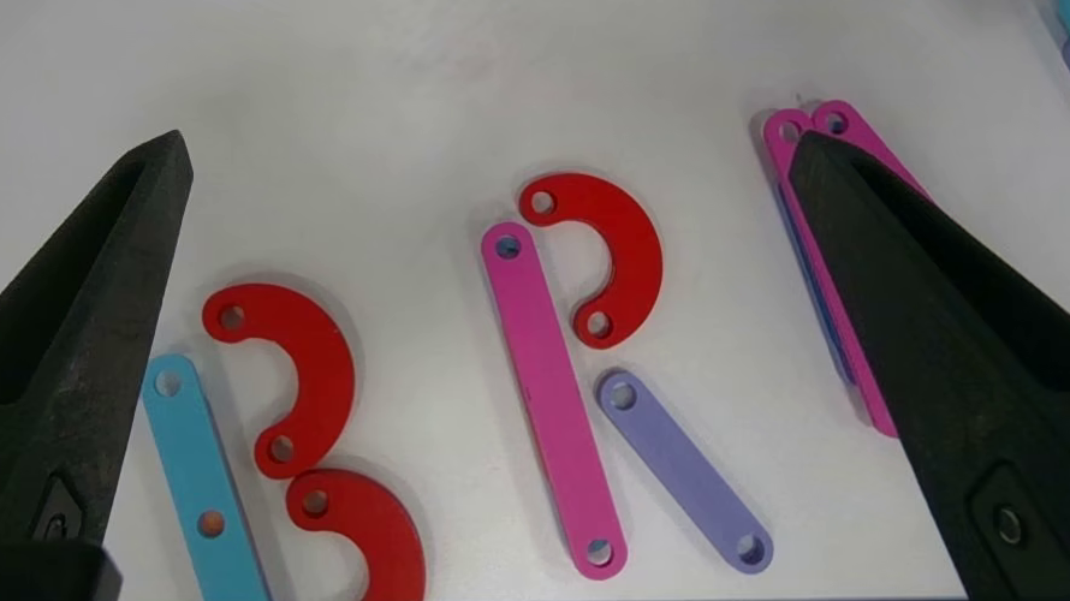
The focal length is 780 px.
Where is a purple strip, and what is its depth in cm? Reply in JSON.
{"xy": [683, 470], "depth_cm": 28.5}
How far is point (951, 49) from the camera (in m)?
0.327
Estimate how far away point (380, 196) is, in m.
0.302
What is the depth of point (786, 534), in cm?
28.7
